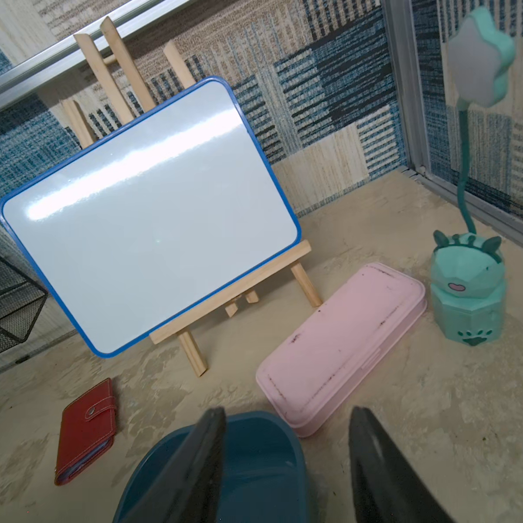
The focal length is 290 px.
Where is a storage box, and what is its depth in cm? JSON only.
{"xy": [322, 362], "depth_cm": 30.7}
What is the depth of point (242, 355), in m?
0.399
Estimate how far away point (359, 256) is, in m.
0.448
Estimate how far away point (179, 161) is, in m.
0.347
